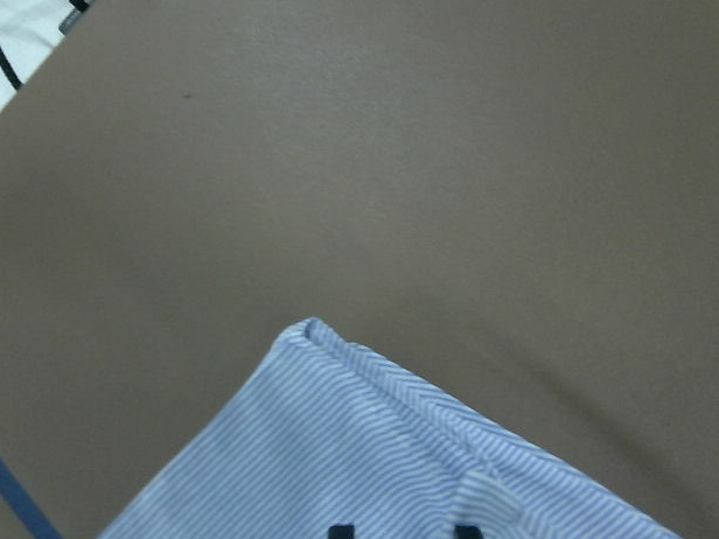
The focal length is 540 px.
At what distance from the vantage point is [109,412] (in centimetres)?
23.8

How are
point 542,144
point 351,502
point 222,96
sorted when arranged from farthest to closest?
point 222,96
point 542,144
point 351,502

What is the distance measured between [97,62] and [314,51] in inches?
4.45

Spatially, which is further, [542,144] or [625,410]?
[542,144]

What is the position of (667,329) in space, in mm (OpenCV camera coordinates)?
(115, 22, 201)

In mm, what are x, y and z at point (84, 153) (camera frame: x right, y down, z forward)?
(-134, -57, 262)

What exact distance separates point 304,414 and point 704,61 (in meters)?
0.209

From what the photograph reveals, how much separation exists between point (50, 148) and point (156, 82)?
6.3cm

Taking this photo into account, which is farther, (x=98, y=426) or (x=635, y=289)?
(x=98, y=426)

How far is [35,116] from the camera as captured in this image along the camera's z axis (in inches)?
10.67

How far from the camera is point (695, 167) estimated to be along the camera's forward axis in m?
0.209

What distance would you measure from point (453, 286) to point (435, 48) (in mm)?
106

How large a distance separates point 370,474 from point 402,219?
0.332 ft

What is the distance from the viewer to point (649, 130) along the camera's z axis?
21.5cm

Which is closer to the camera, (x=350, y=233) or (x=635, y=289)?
(x=635, y=289)

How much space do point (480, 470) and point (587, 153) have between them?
131 millimetres

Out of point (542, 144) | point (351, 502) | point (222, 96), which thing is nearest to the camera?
point (351, 502)

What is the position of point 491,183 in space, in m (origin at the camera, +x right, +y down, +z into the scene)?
(0.055, -0.035, 0.223)

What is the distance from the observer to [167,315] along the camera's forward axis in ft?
0.788

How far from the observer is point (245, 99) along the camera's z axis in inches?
9.87

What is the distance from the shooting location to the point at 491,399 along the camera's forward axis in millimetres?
208

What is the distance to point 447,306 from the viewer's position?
0.218 meters

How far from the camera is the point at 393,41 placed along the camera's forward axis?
0.242m
